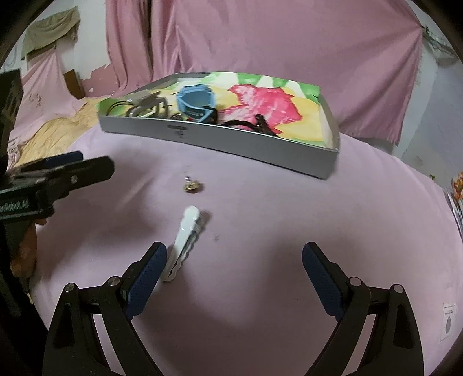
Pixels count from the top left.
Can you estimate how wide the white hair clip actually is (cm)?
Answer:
1.3 cm
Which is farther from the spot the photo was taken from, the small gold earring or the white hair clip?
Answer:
The small gold earring
